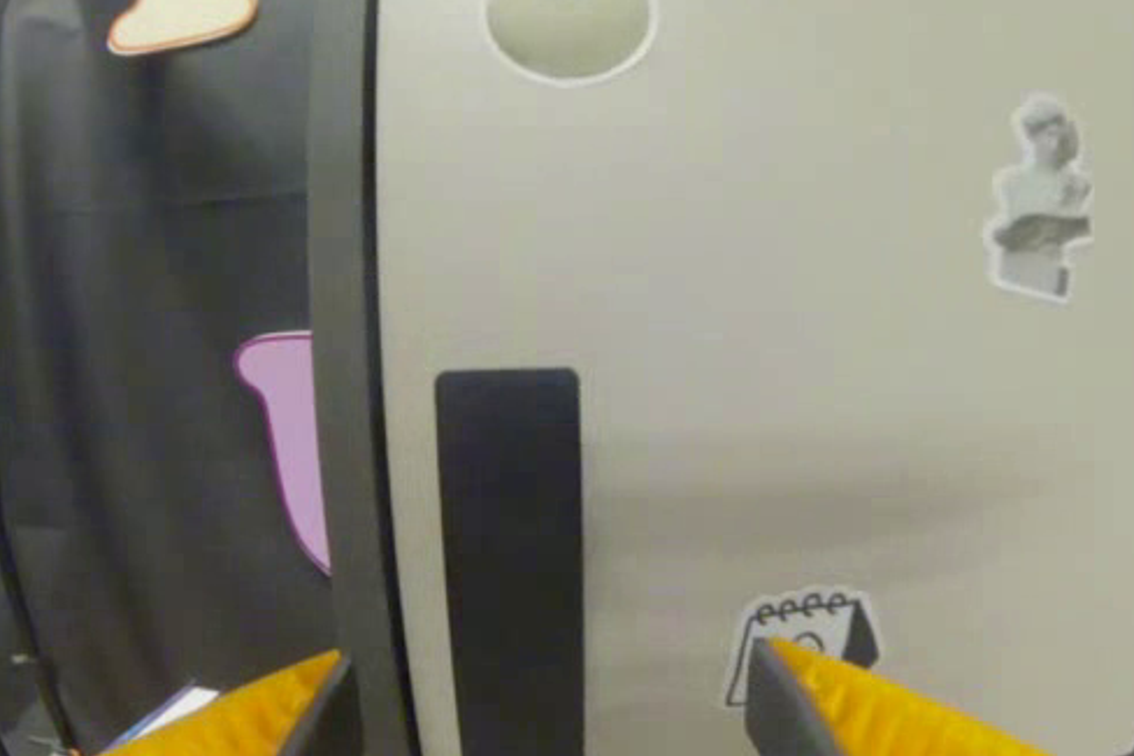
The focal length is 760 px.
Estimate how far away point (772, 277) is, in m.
0.18
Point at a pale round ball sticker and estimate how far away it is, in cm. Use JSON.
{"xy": [570, 15], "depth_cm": 17.7}
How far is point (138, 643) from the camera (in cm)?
66.5
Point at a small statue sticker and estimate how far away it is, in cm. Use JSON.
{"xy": [1042, 201], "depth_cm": 17.6}
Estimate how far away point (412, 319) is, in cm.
18.3
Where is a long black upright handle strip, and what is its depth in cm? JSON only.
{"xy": [512, 605], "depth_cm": 18.6}
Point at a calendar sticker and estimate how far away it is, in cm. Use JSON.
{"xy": [809, 624], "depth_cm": 18.4}
